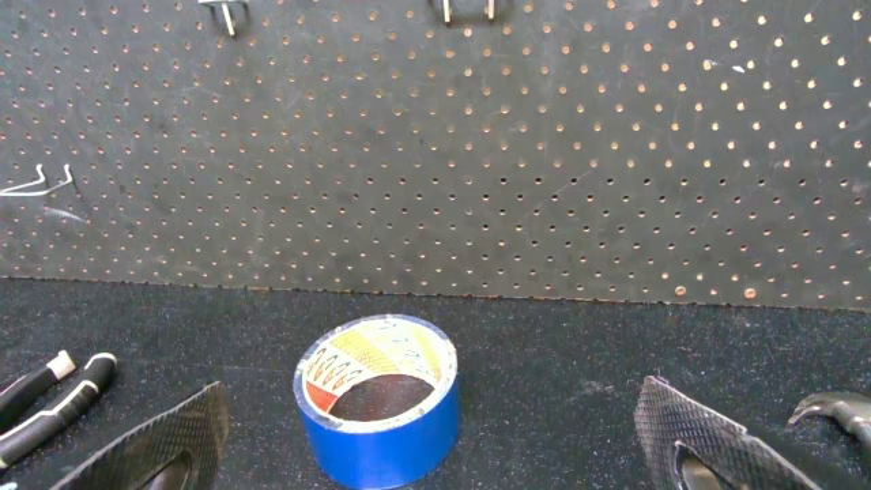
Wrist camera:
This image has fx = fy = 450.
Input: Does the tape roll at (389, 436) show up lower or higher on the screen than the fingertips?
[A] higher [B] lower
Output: [B] lower
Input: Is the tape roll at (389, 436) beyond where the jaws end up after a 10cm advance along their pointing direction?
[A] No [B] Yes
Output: [A] No
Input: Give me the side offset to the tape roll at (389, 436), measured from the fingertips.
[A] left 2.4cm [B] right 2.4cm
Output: [A] left 2.4cm
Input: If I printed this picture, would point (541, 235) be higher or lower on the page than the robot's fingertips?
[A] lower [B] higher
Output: [B] higher
